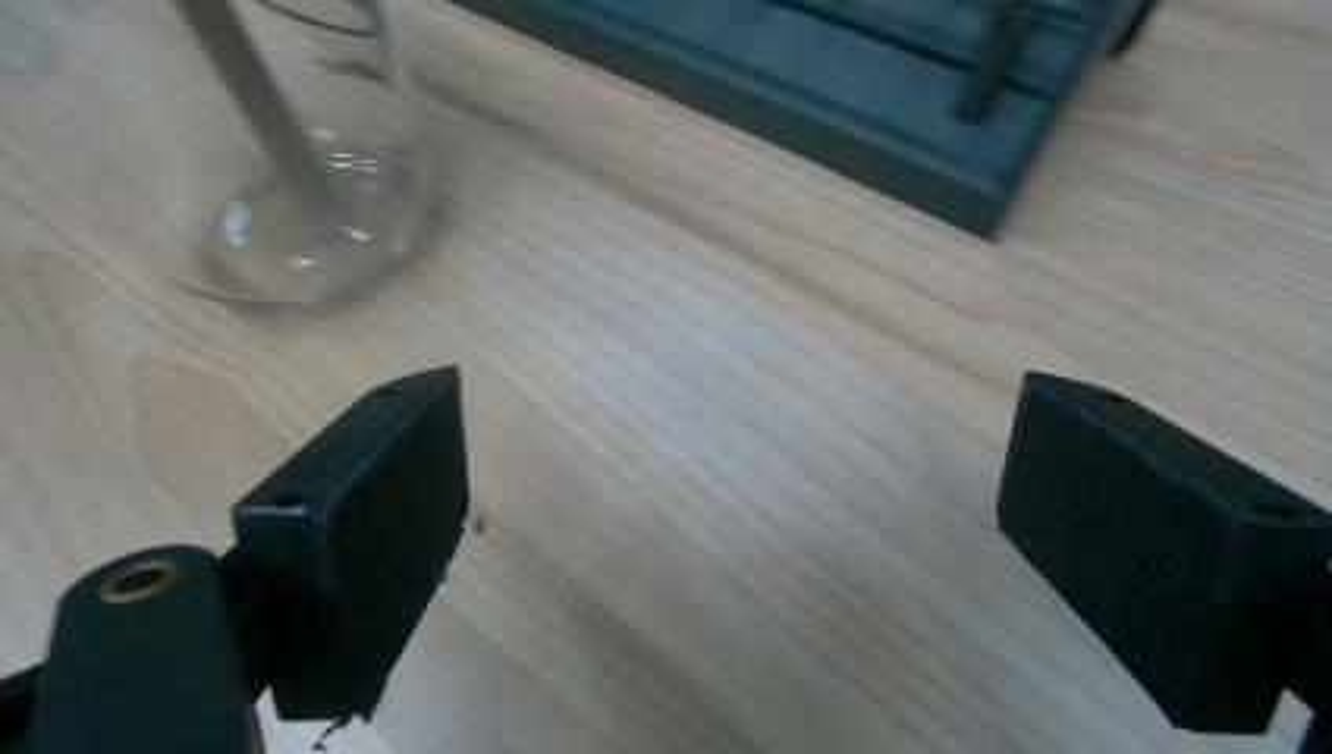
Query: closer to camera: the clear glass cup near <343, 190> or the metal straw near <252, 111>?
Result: the metal straw
